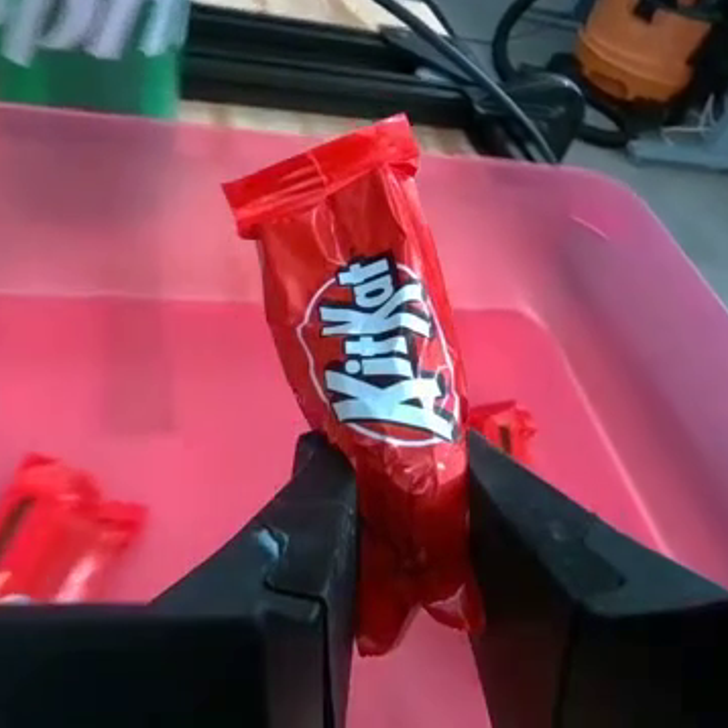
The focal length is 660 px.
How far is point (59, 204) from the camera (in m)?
0.212
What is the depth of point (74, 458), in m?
0.192
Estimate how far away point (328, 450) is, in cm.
9.6
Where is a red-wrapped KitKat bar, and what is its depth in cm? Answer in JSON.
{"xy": [326, 208], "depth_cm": 9.7}
